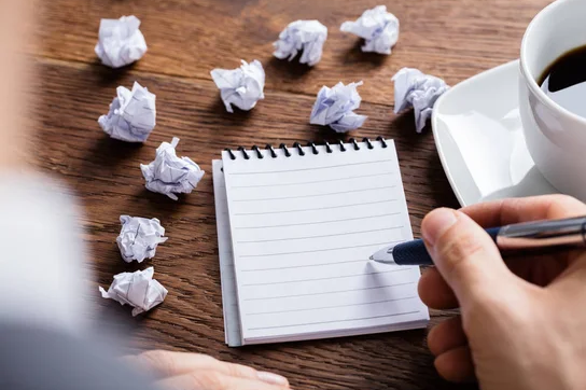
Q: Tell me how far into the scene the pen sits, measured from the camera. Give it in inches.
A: I'd estimate 23.4 inches.
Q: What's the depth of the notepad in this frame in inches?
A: The notepad sits about 27.4 inches away.
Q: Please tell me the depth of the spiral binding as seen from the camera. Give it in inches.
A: Depth: 28.9 inches.
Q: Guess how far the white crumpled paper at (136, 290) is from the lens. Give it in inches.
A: Its depth is about 26.4 inches.
